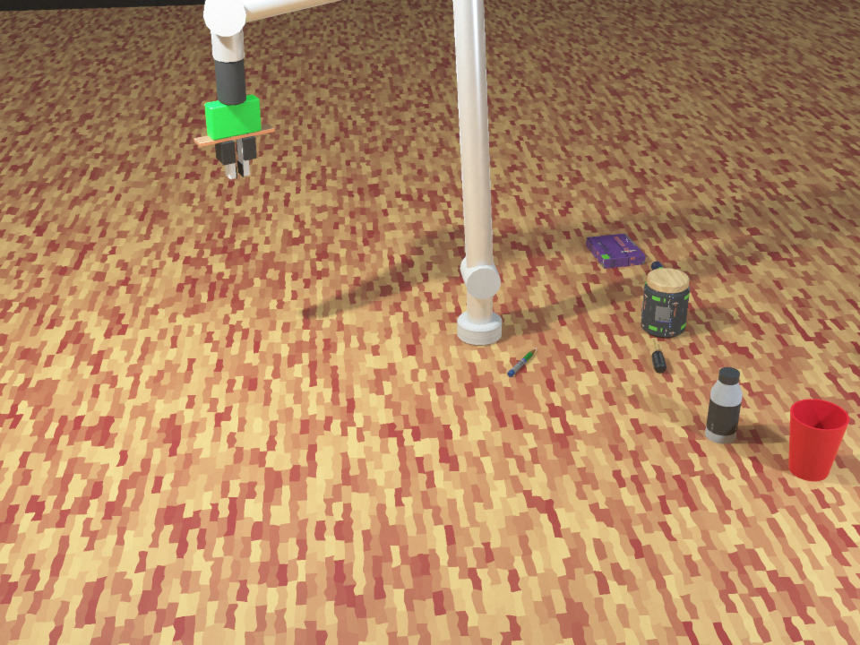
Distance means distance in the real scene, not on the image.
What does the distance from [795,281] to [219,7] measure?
121.2 centimetres

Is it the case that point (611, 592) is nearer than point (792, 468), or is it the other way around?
point (611, 592)

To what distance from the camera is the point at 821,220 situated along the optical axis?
7.669 feet

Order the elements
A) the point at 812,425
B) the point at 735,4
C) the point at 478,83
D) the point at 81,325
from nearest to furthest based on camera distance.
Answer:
the point at 812,425 → the point at 478,83 → the point at 81,325 → the point at 735,4

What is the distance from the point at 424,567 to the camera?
1.392 metres

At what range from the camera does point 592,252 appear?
2.200m

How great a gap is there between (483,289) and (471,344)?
10.9cm

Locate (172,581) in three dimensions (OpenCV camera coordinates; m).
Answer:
(-0.331, 0.333, 1.374)

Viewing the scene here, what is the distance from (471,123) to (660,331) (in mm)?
514

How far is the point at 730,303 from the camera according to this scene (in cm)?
201.3

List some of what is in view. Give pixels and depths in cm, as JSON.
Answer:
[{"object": "box", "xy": [614, 251], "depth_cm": 216.7}, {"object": "bottle", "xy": [724, 407], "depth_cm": 159.1}]

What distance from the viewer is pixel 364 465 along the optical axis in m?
1.585

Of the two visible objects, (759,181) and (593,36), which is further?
(593,36)

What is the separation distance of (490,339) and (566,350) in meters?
0.134

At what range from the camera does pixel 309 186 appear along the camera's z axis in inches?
100.10

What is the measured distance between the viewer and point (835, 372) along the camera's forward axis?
1.796 m

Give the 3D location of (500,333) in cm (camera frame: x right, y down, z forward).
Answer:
(12.5, 2.0, 189.6)

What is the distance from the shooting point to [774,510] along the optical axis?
1.485 meters
